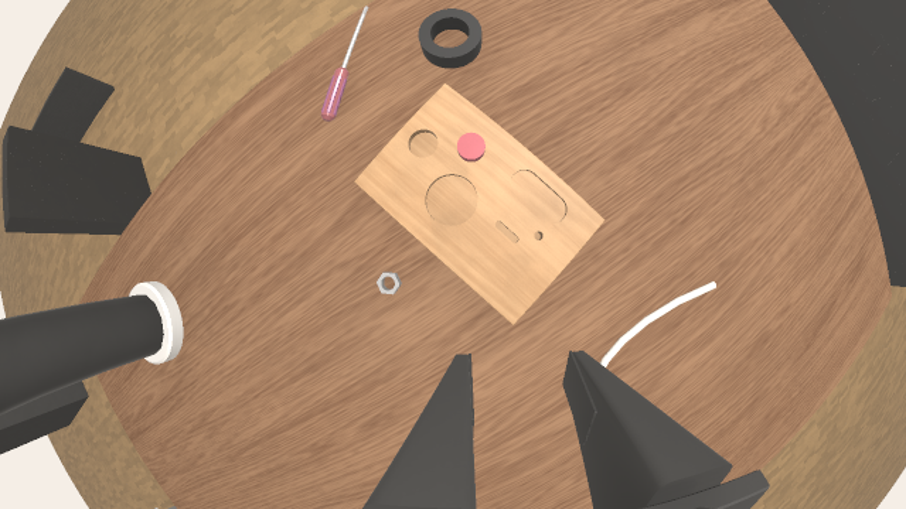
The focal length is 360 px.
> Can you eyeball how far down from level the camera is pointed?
~86°
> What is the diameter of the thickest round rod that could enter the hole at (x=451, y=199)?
~0.038 m
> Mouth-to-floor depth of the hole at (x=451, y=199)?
~0.005 m
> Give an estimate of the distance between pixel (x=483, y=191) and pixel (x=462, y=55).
~0.113 m
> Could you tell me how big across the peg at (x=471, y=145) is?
~0.020 m
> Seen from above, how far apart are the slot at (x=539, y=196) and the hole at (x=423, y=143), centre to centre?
~0.093 m
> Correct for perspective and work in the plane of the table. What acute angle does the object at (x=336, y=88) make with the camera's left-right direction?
~77°
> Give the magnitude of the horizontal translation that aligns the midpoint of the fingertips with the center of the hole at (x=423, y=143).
~0.128 m
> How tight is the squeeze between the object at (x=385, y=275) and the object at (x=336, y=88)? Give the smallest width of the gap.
~0.135 m
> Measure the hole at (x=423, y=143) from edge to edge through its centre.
~0.022 m
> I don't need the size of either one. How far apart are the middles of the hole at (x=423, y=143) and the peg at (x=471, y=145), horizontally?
~0.036 m
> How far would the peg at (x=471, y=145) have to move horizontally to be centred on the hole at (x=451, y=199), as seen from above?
~0.040 m
